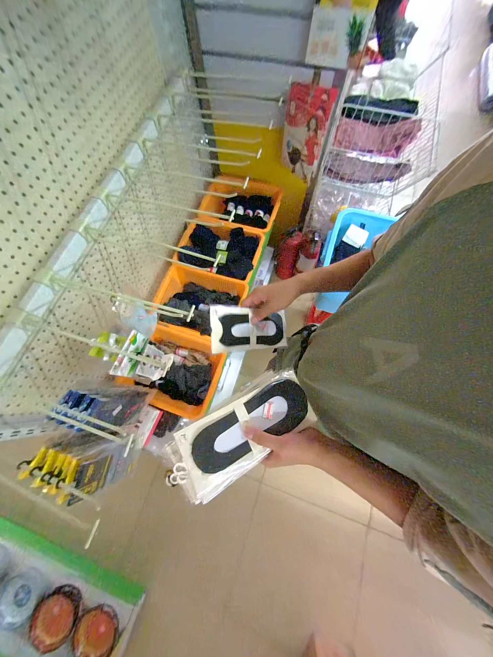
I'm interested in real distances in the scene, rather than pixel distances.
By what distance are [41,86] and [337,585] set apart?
7.851 ft

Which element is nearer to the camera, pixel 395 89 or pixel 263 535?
pixel 395 89

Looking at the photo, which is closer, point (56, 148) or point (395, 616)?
point (56, 148)

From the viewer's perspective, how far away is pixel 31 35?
40.2cm

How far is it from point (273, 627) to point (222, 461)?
1.56 meters

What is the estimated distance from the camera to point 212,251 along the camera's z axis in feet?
3.39

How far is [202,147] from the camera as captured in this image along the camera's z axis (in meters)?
0.91

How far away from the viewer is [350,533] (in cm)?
149.9

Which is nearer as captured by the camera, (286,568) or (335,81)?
(335,81)

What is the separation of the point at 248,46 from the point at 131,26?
45.1 cm

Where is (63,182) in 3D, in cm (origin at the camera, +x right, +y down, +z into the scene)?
(-44.6, -35.7, 52.5)

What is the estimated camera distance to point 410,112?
105.6cm

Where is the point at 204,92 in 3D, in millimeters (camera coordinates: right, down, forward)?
(-140, -791, 720)

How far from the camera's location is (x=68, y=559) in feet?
3.59

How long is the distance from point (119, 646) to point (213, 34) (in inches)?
93.61

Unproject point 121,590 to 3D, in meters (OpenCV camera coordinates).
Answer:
(-0.615, 1.293, 1.060)

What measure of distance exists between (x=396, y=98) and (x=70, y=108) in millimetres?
1416

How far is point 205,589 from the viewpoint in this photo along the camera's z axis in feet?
3.80

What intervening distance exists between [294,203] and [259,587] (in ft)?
7.11

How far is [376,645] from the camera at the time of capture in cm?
109.7

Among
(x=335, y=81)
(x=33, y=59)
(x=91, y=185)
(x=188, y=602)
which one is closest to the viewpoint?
(x=33, y=59)

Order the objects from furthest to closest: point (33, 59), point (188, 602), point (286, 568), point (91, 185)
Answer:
point (286, 568) → point (188, 602) → point (91, 185) → point (33, 59)

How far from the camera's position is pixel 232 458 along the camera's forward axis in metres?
0.33
